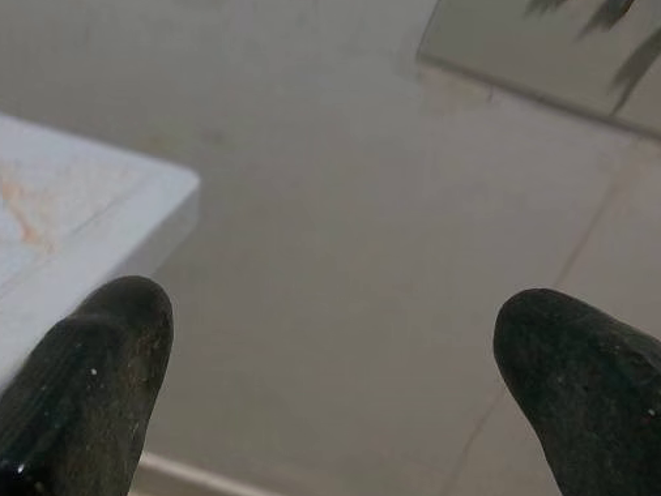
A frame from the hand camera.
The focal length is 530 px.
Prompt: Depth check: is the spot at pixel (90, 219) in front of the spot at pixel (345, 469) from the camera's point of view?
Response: yes

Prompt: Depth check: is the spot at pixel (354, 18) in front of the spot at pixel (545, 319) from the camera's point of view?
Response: no

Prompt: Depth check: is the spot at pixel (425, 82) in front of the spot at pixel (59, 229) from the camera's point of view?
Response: no

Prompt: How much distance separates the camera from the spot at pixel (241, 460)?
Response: Somewhere near 35.9 in.

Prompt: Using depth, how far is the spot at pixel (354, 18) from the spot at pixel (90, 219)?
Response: My estimate is 16.6 in.

